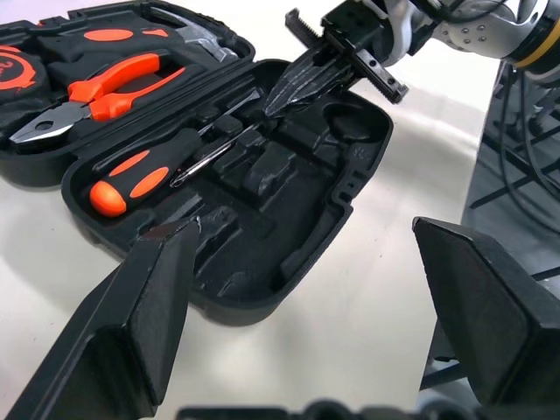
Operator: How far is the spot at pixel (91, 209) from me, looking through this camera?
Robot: 0.182 m
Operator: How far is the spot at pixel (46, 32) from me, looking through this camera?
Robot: 0.257 m
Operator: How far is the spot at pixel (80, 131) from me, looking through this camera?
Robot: 0.207 m
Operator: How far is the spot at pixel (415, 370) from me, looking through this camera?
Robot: 0.182 m
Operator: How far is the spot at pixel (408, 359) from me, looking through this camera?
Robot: 0.186 m
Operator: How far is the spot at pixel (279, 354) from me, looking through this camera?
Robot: 0.171 m
